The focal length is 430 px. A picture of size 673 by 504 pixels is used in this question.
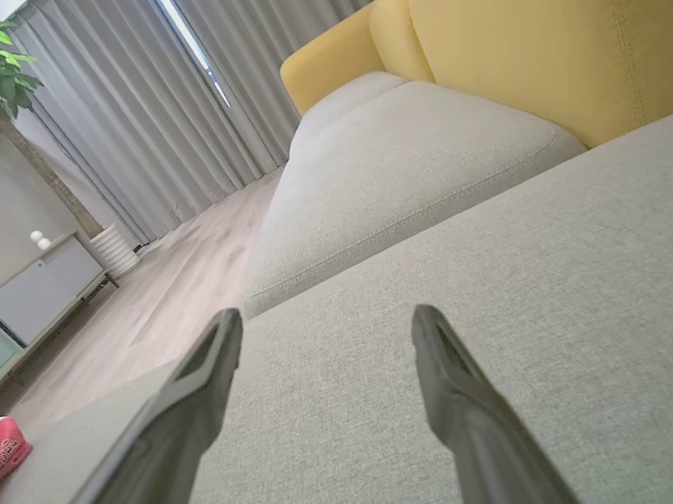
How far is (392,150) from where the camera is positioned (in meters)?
0.80

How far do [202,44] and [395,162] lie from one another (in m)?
3.28

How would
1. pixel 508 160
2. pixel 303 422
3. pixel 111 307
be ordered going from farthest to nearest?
pixel 111 307 → pixel 508 160 → pixel 303 422

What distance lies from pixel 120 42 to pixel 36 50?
701 millimetres

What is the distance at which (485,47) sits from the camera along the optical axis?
2.841 feet

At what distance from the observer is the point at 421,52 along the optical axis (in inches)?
60.93

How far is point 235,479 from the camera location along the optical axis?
0.833ft

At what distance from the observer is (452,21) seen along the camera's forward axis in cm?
101.1

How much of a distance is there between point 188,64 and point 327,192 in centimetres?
323.4

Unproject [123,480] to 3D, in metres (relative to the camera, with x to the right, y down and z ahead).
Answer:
(-0.032, 0.034, 0.060)

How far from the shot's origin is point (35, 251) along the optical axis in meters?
2.89

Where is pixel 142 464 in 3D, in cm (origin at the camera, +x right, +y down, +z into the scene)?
(-3.0, 3.3, 6.3)

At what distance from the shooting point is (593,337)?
222mm

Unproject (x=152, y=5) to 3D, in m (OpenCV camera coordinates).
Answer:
(-1.403, -1.878, 3.302)

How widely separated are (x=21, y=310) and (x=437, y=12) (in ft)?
7.99

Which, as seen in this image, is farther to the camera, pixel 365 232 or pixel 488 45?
pixel 488 45

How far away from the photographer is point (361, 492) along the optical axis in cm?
20.7

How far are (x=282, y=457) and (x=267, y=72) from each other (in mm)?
3648

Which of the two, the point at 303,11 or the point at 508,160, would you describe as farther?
the point at 303,11

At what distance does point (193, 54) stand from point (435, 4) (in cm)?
288.0

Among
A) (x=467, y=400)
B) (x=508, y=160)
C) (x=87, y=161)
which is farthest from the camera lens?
(x=87, y=161)

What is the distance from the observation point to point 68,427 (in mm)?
477

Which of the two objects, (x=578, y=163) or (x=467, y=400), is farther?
(x=578, y=163)
